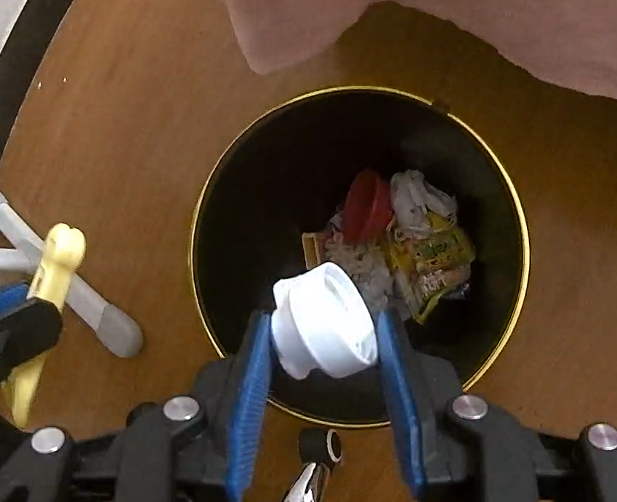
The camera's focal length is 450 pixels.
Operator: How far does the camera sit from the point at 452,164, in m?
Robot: Roughly 0.362 m from the viewpoint.
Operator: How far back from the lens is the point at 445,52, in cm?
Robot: 50.4 cm from the camera.
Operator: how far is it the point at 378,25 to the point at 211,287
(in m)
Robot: About 0.408 m, straight-line.
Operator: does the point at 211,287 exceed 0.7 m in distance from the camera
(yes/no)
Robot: no
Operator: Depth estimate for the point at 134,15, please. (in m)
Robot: The point at 134,15 sits about 0.684 m away.
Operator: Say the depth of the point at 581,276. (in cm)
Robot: Roughly 44.9 cm from the viewpoint.
